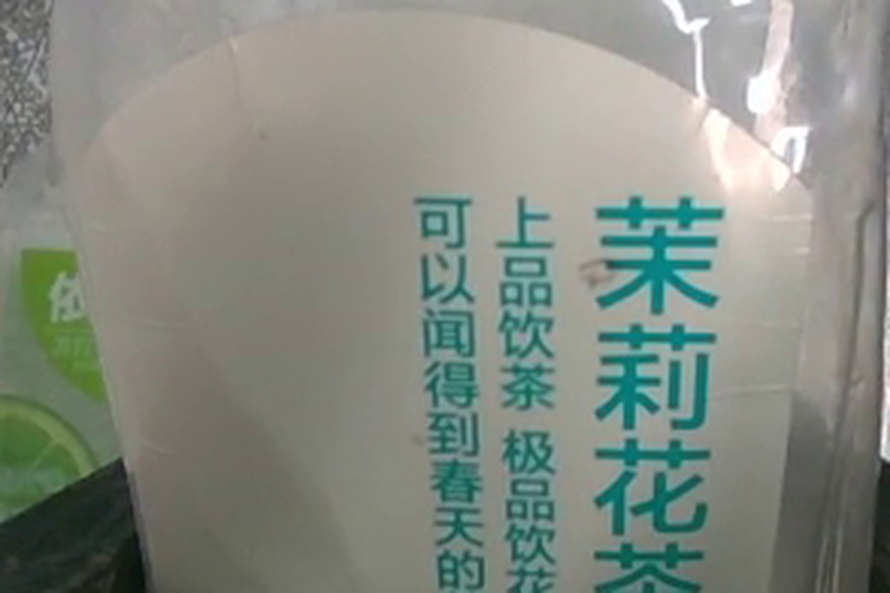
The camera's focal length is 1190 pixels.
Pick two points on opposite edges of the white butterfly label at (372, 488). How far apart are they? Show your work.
Real size ≈ 4.8 cm
Edges: (137, 488), (785, 488)
Size in pixels = 785 - 137 = 648 px
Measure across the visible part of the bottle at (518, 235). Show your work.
Real size ≈ 5.6 cm
Edges: (80, 235), (879, 235)
Size in pixels = 879 - 80 = 799 px
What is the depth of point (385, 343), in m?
0.077
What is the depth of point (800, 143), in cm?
7.5
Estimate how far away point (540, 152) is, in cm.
7.2
